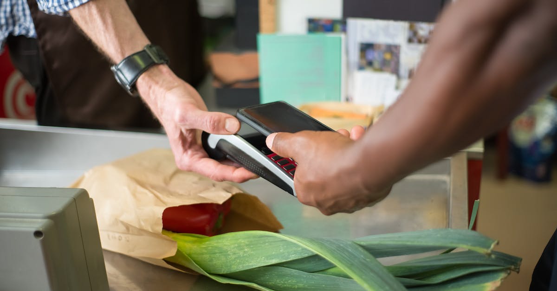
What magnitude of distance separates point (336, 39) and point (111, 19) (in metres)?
0.52

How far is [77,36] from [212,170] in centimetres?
63

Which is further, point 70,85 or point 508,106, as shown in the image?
point 70,85

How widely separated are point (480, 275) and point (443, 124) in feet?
0.71

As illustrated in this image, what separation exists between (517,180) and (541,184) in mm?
104

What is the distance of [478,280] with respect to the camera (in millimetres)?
512

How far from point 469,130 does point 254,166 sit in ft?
1.15

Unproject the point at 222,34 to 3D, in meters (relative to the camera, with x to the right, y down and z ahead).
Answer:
(-0.19, -0.37, 1.61)

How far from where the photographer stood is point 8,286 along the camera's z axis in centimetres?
51

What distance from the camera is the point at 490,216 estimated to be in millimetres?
2088

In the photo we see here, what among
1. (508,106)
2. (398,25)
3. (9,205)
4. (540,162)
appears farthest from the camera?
(540,162)

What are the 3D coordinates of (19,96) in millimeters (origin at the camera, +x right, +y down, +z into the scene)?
(-1011, -192, 1888)

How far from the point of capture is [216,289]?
2.02ft

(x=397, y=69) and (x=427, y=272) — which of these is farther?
(x=397, y=69)

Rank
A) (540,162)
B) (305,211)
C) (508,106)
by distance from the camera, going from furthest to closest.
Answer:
(540,162) > (305,211) > (508,106)

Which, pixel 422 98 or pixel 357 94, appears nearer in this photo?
pixel 422 98

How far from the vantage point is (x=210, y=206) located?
2.30 ft

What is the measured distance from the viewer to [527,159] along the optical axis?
2250 millimetres

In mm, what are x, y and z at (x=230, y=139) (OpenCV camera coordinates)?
(-70, -10, 711)

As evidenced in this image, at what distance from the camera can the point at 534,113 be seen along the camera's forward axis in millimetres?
2150

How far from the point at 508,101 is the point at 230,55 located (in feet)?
3.43

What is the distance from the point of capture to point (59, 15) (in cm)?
109

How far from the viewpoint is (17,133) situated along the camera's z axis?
1.06 meters
